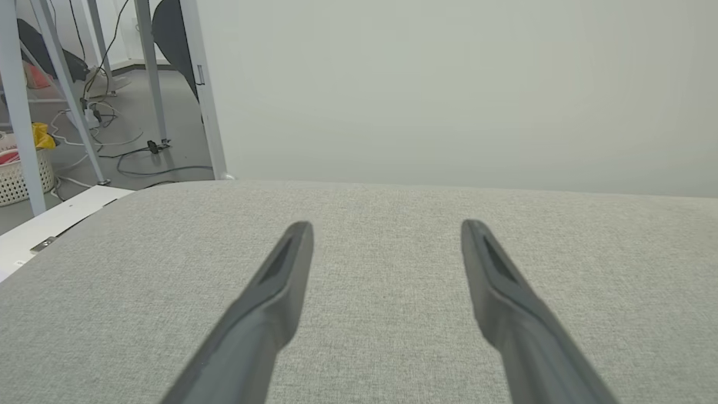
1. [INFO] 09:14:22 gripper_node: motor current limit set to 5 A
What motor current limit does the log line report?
5 A
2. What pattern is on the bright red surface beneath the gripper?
The surface is plain grey, not bright red
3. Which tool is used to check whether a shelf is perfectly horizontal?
A spirit level
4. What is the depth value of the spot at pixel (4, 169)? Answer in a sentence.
The depth is 44.4 inches.
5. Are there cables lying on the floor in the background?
Yes, several cables lie on the floor in the background.
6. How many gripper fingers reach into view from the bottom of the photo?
Two
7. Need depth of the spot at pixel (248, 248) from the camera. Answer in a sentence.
The depth is 13.9 inches.
